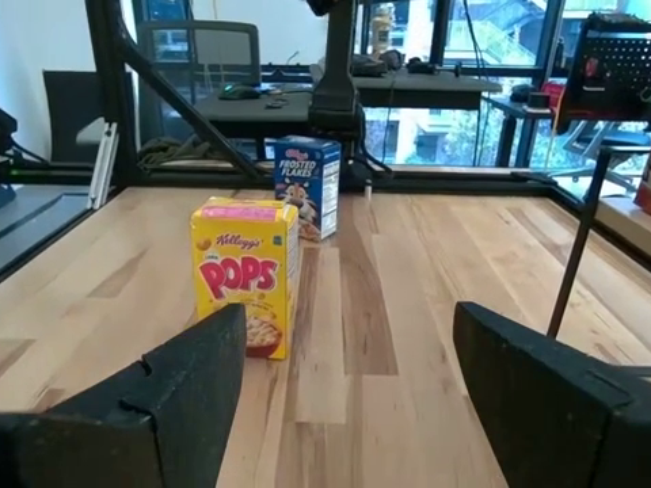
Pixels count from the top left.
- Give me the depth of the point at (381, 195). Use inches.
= 29.6
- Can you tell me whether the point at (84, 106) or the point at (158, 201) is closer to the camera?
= point at (158, 201)
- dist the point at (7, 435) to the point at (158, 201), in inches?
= 27.8
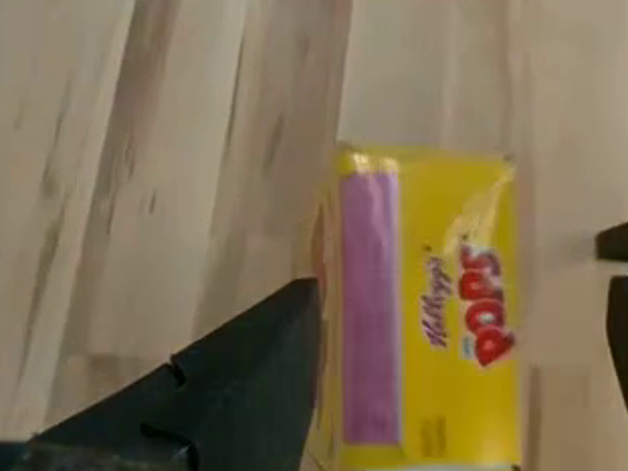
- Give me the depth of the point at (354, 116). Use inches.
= 10.8
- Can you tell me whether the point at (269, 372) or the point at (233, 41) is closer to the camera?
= point at (269, 372)
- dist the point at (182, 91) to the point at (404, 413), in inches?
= 7.2
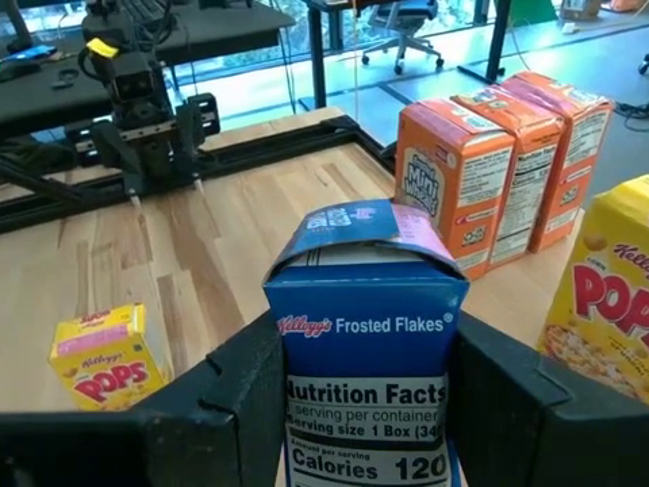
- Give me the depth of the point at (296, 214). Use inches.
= 27.1
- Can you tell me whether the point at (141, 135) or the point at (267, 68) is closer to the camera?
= point at (141, 135)
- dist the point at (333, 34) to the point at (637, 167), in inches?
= 96.0
